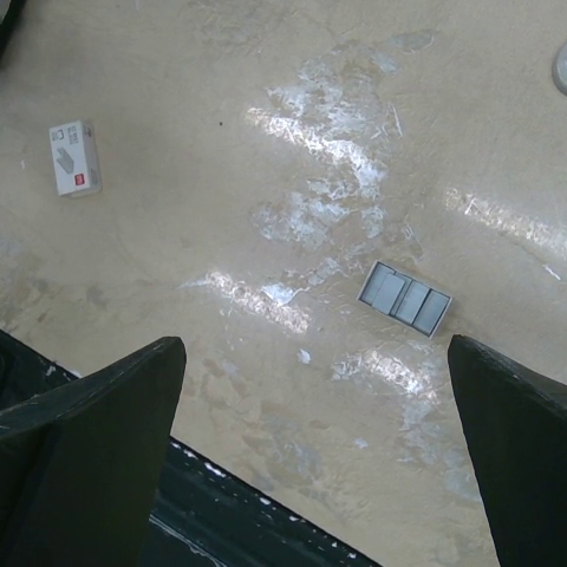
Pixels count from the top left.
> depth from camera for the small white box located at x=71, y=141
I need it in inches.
14.6 inches or so.
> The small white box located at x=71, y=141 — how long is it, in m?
About 0.059 meters.
